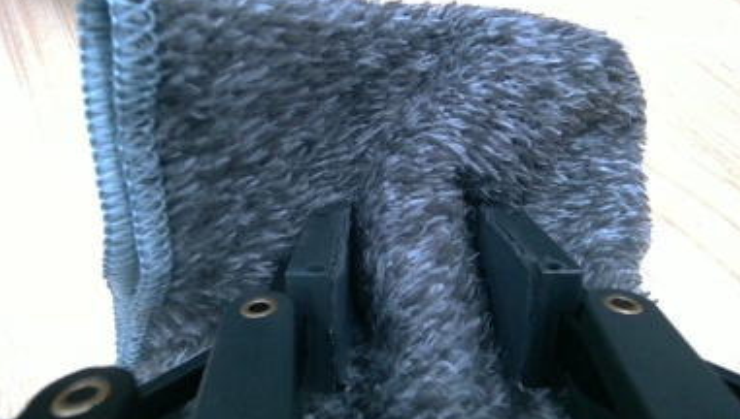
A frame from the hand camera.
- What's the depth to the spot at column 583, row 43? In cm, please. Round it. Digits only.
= 9
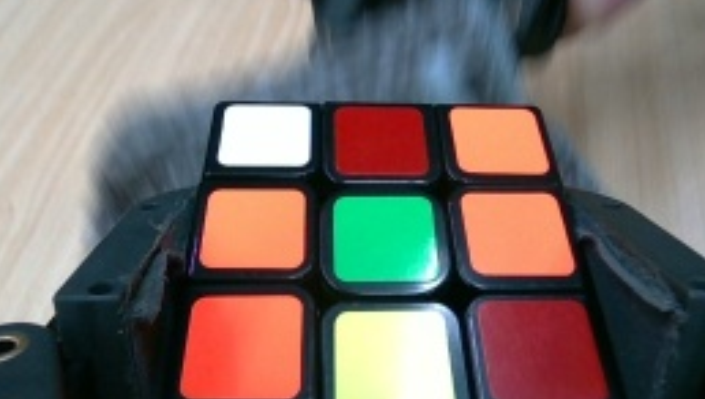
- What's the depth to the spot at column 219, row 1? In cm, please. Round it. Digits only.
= 38
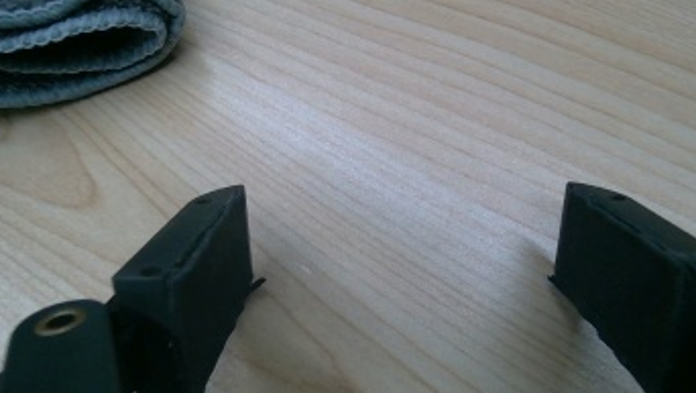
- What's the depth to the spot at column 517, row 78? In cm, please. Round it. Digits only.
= 13
